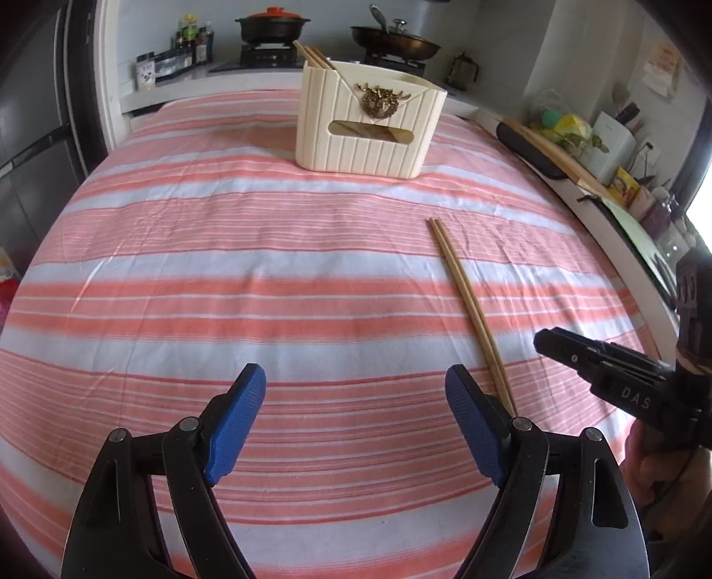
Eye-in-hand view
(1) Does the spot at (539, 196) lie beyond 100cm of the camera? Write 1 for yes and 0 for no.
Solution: 0
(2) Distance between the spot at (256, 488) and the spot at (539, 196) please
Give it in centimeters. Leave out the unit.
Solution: 58.0
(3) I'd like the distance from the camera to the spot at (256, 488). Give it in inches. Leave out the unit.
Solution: 4.4
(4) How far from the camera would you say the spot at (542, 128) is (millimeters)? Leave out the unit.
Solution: 649
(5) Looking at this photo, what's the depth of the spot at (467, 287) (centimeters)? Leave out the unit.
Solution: 22.1
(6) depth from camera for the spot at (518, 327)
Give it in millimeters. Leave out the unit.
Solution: 211
